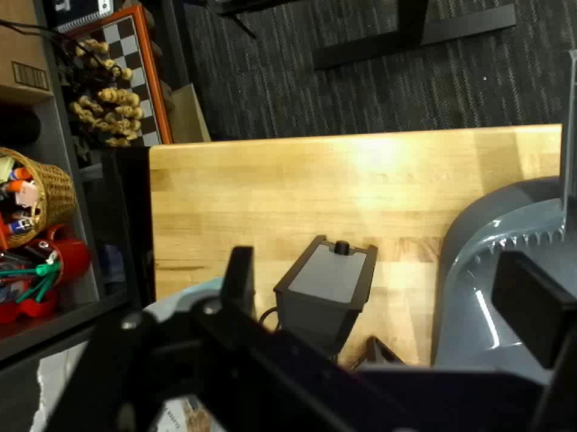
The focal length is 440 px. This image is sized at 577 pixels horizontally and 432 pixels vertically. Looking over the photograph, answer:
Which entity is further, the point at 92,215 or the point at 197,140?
the point at 197,140

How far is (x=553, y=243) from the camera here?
0.406 metres

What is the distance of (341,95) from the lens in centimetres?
138.1

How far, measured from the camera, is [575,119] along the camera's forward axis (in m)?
0.319

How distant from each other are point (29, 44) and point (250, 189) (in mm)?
654

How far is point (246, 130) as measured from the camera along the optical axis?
4.821ft

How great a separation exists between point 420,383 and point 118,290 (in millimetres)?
872

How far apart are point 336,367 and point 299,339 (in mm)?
12

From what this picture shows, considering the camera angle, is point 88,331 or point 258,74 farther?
point 258,74

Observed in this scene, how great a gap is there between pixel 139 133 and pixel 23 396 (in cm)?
73.4

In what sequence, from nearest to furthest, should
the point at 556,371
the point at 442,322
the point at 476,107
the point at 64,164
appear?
1. the point at 556,371
2. the point at 442,322
3. the point at 64,164
4. the point at 476,107

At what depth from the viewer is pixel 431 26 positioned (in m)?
1.281

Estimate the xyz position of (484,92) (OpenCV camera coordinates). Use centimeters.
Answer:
(57.0, -36.0, 127.5)

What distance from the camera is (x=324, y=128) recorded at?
1402 mm

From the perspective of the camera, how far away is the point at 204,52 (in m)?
1.492

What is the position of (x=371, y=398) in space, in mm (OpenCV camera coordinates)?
(14, 31, 74)

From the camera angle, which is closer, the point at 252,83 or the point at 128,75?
the point at 128,75

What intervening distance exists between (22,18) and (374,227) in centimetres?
81.8

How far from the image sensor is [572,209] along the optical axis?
13.27 inches

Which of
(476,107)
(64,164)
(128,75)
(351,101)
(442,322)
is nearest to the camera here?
(442,322)

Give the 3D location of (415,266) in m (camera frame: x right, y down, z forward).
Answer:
(0.129, 0.051, 0.446)

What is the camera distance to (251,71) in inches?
57.21

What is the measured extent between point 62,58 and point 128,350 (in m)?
1.155
